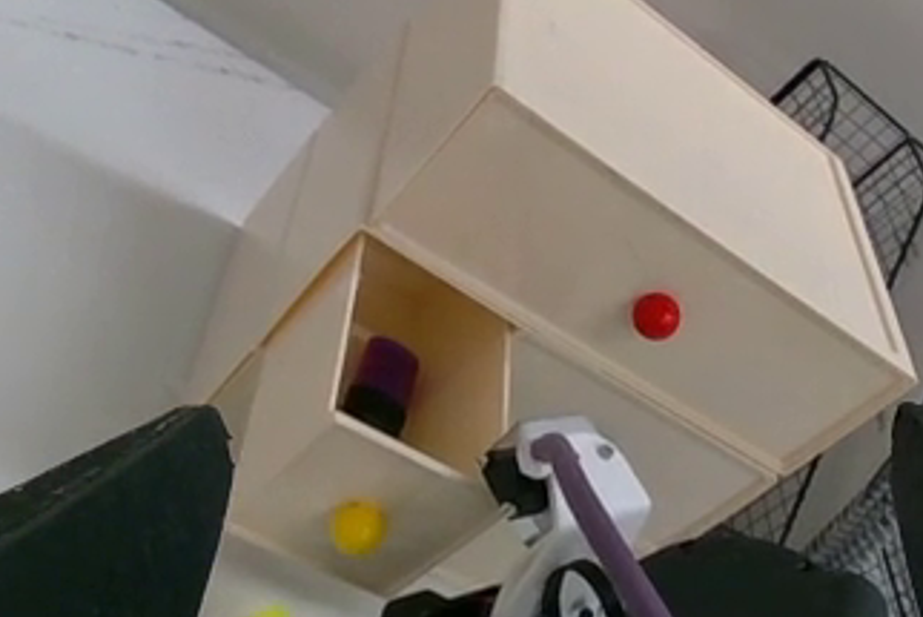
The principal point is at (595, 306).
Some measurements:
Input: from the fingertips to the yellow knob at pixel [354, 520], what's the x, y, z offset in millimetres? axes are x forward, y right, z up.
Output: (234, -77, -57)
